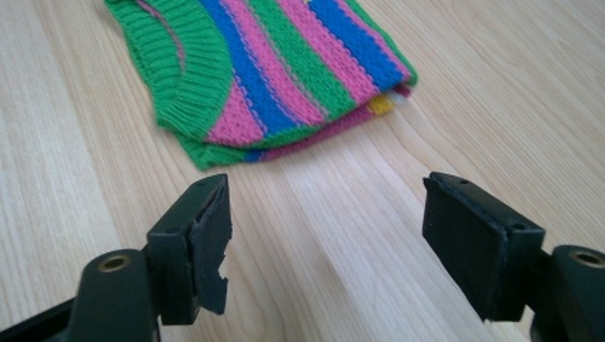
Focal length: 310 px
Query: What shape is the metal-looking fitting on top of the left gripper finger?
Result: Round, like a ring
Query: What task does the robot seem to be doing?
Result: It seems to be handling or folding a knitted garment on a table.
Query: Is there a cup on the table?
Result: No, there is no cup.
Query: If you measured straight from the spot at pixel <296, 250> to the striped garment located at <286, 79> with a ruler, what would you get? Round it.
Result: 8 cm
Query: What is the depth value of the striped garment located at <286, 79>? Round it.
Result: 15 cm
Query: Which of the spot at pixel <296, 250> or the spot at pixel <517, 134> is the shorter distance from the camera?
Result: the spot at pixel <296, 250>
